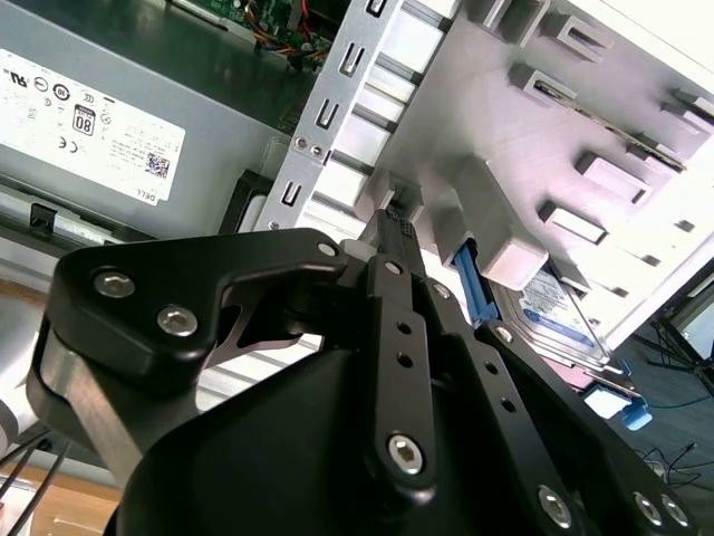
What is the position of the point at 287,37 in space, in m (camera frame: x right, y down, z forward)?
(-0.046, -0.153, 0.295)

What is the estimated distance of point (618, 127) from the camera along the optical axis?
13.03 inches

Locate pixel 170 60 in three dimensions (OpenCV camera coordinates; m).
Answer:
(-0.084, -0.093, 0.198)

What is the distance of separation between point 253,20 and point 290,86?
71mm

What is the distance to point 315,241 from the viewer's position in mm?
115

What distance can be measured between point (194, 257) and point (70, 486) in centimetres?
100.9

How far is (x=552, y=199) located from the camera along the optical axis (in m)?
0.363

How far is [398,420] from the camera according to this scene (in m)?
0.069

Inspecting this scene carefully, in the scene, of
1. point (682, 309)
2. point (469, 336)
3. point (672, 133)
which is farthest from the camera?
point (682, 309)

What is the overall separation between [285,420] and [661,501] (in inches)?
2.80

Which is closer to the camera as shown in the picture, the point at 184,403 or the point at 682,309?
the point at 184,403

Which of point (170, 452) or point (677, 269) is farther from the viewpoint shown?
point (677, 269)

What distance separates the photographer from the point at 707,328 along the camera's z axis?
126.9 cm

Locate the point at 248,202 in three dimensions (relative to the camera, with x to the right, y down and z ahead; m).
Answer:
(-0.048, -0.028, 0.196)

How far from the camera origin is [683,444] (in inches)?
68.46

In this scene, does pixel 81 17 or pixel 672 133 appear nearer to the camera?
pixel 81 17

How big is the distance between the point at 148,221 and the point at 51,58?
3.01 inches

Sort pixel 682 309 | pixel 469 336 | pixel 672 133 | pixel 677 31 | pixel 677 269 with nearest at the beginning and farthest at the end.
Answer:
pixel 469 336
pixel 677 31
pixel 672 133
pixel 677 269
pixel 682 309

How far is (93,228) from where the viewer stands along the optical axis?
20.9 centimetres

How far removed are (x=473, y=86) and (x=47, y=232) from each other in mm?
283

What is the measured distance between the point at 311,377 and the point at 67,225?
18.5cm

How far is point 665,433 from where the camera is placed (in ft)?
5.588

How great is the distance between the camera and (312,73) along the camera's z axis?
1.025 ft
